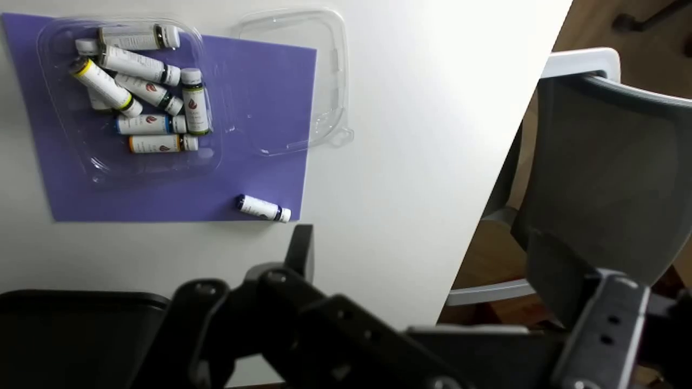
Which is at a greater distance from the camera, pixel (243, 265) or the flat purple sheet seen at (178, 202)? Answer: Pixel (243, 265)
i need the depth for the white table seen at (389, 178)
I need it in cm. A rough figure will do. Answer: 62 cm
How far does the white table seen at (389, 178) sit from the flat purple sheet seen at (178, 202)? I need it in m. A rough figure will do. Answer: 0.31 m
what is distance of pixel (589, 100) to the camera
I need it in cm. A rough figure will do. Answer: 78 cm
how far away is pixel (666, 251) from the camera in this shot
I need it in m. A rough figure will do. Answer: 0.74 m
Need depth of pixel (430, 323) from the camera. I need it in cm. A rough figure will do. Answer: 85 cm
